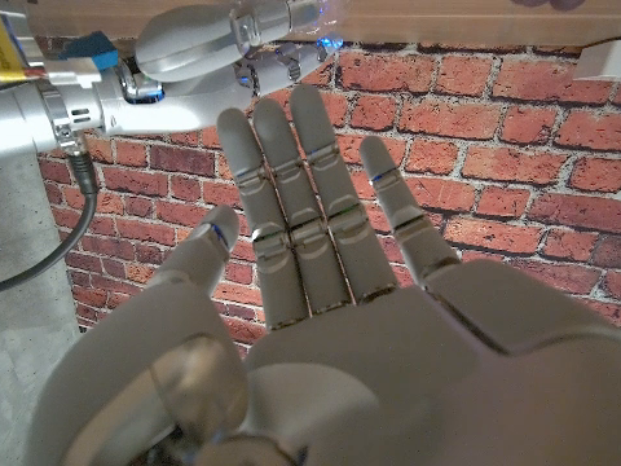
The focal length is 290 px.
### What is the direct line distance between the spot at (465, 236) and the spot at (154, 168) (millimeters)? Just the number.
762

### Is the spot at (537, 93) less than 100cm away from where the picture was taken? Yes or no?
yes

